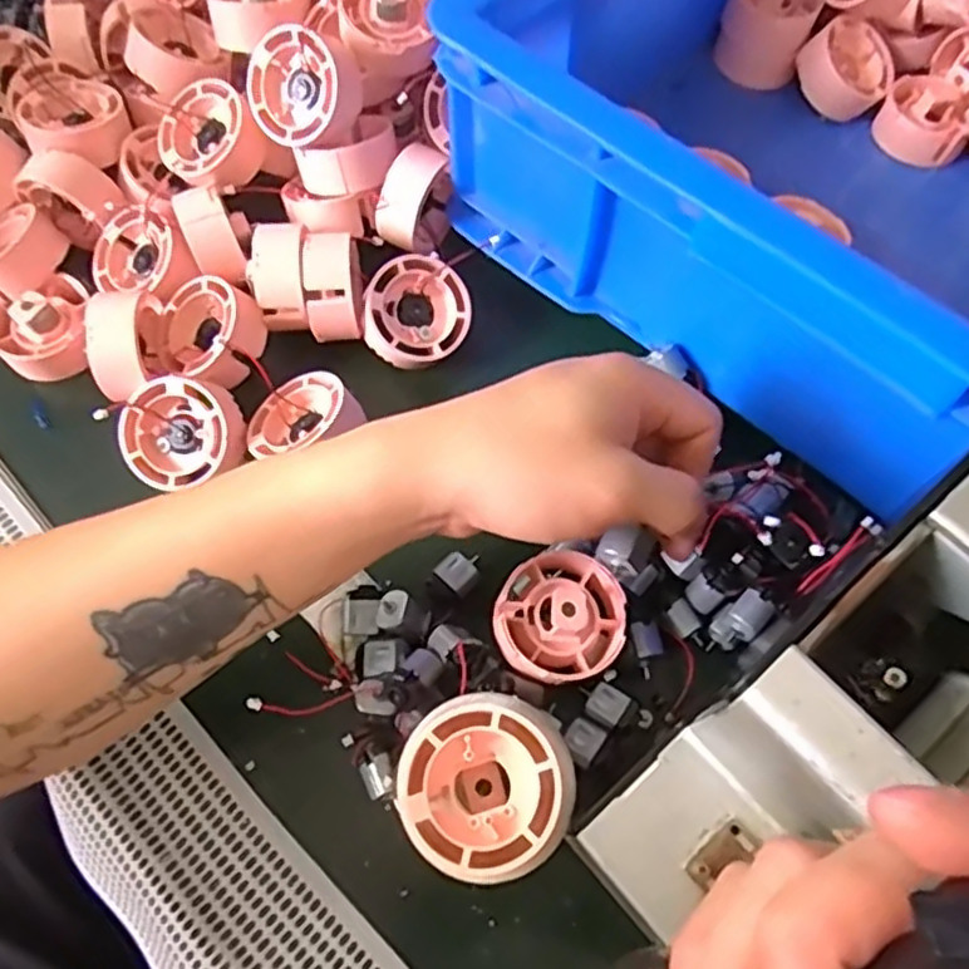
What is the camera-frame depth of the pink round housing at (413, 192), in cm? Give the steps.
Edge pixels: (414, 142), (413, 253)
Real size across the line of sight ≈ 5.9 cm
Size in pixels = √((414 - 413)² + (253 - 142)²) = 111 px
Focal length ≈ 800 px
Distance = focal length × real size / size in pixels = 800 × 5.9 / 111 = 42.5 cm
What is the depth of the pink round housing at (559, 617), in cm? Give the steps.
Edge pixels: (559, 549), (559, 685)
Real size across the line of sight ≈ 5.9 cm
Size in pixels = 685 - 549 = 136 px
Distance = focal length × real size / size in pixels = 800 × 5.9 / 136 = 34.7 cm
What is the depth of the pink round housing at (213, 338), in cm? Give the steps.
Edge pixels: (217, 277), (217, 384)
Real size across the line of sight ≈ 5.6 cm
Size in pixels = 384 - 277 = 107 px
Distance = focal length × real size / size in pixels = 800 × 5.6 / 107 = 41.9 cm
